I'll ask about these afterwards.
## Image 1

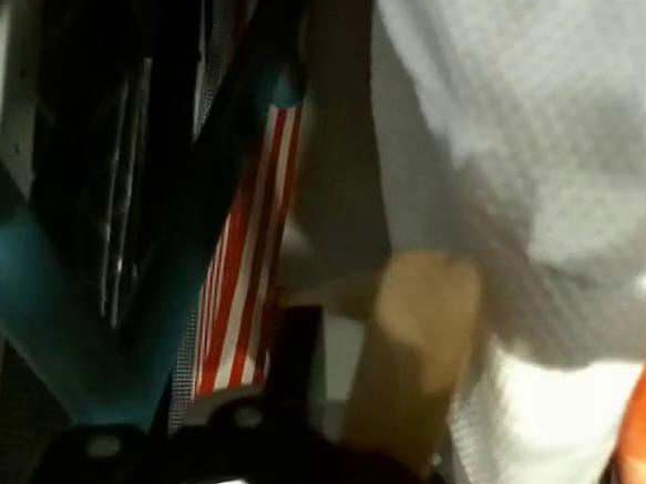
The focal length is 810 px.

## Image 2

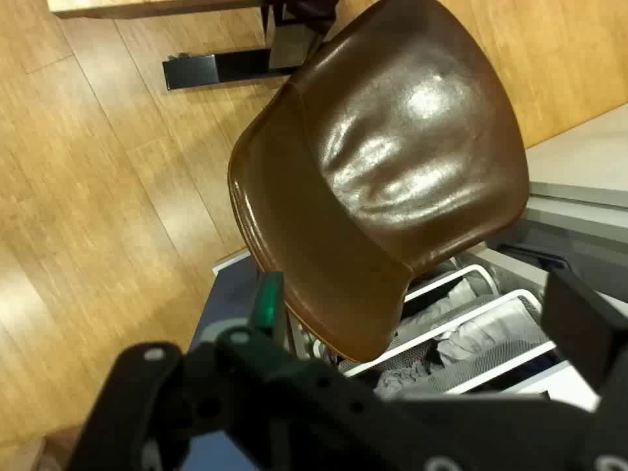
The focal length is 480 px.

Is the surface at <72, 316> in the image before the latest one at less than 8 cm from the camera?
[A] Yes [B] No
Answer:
[B]
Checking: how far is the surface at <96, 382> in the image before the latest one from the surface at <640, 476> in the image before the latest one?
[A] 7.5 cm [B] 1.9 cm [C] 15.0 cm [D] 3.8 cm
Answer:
[C]
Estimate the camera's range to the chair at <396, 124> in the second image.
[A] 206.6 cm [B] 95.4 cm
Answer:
[B]
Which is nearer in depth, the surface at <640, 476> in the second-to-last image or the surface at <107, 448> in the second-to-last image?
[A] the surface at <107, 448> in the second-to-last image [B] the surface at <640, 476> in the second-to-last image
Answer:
[A]
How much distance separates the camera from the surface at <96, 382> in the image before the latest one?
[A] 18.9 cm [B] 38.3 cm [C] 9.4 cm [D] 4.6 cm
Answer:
[A]
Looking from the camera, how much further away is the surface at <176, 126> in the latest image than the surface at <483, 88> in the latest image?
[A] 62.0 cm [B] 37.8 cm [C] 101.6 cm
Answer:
[B]
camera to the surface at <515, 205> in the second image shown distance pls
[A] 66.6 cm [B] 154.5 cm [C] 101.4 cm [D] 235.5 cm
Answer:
[C]
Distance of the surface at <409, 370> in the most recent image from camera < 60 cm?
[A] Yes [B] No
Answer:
[B]
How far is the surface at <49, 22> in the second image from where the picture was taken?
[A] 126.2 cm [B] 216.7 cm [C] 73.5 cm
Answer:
[A]
